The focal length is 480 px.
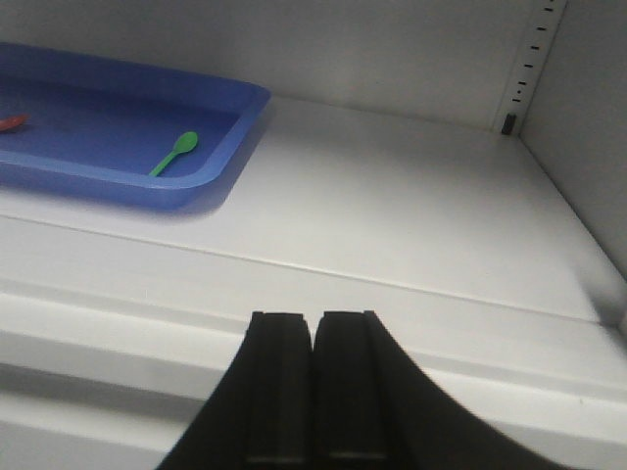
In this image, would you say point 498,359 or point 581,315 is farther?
point 581,315

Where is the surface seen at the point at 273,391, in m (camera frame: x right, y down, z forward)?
(-0.007, 0.030, 0.084)

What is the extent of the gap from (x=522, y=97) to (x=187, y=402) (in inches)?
19.80

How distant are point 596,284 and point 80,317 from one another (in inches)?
11.96

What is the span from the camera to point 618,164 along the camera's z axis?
35.2cm

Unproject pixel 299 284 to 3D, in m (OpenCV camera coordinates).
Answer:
(-0.007, 0.037, 0.271)

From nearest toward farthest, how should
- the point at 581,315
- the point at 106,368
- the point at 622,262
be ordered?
the point at 106,368 < the point at 581,315 < the point at 622,262

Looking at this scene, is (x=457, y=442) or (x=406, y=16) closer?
(x=457, y=442)

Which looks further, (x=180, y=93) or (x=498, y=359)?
(x=180, y=93)

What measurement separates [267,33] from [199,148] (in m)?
0.24

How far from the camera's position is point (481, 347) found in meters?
0.25

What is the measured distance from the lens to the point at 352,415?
0.08 meters

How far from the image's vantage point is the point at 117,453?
248 millimetres

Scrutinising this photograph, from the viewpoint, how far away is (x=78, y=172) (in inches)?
11.62

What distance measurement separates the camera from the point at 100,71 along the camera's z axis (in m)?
0.51

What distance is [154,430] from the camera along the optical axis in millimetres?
251

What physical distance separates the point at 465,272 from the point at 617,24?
0.843 feet

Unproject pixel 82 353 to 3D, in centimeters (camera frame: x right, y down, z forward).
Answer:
(-10.5, 6.2, 22.4)

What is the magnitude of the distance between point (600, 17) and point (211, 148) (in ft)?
1.18

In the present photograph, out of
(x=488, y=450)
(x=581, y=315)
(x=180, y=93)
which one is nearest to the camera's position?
(x=488, y=450)

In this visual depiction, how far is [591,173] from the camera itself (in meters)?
0.39

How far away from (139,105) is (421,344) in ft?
1.20

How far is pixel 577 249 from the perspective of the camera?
35.0cm
